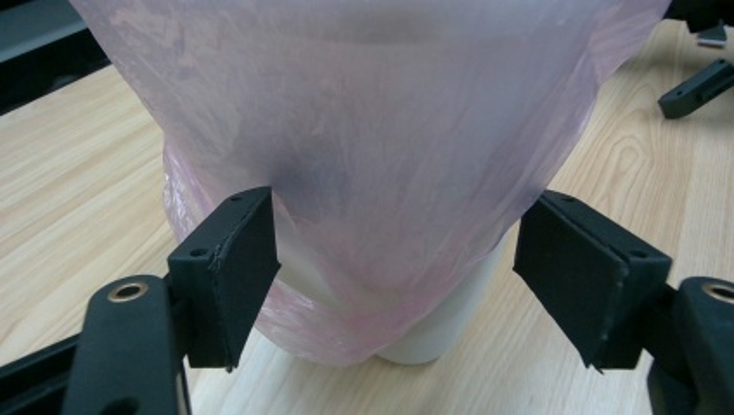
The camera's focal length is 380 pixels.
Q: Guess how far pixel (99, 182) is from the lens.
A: 27 cm
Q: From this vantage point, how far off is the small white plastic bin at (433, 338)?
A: 15 cm
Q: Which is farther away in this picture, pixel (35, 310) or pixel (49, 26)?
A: Pixel (49, 26)
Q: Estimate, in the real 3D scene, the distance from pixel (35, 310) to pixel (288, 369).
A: 15 cm
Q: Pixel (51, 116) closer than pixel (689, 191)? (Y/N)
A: N
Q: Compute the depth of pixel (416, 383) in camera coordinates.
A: 16 cm
